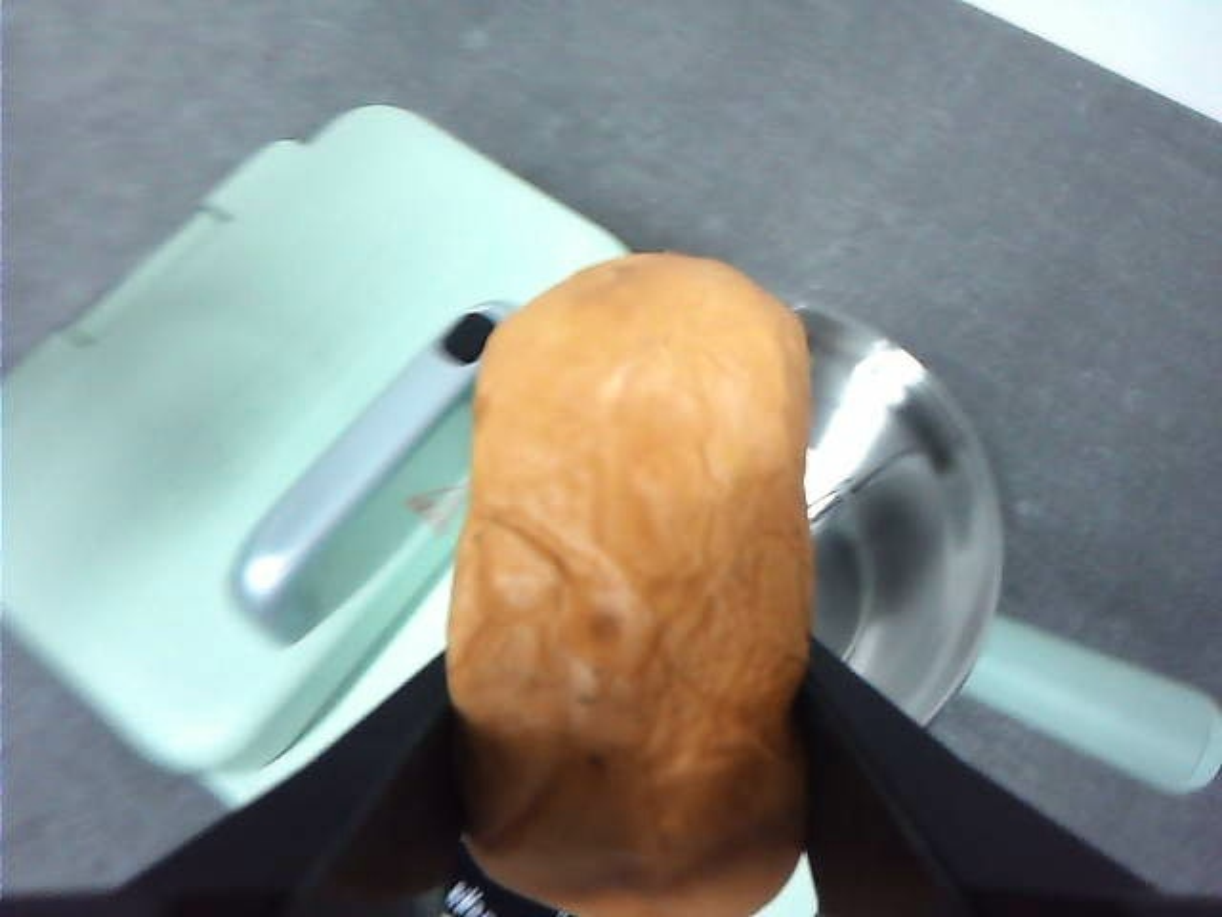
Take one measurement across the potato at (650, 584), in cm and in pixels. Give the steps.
True size ≈ 4.5 cm
Opposite edges: (453, 584), (812, 584)
Apparent size = 812 - 453 = 359 px
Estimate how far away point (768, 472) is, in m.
0.104
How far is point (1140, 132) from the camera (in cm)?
49.3
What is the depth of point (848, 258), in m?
0.462
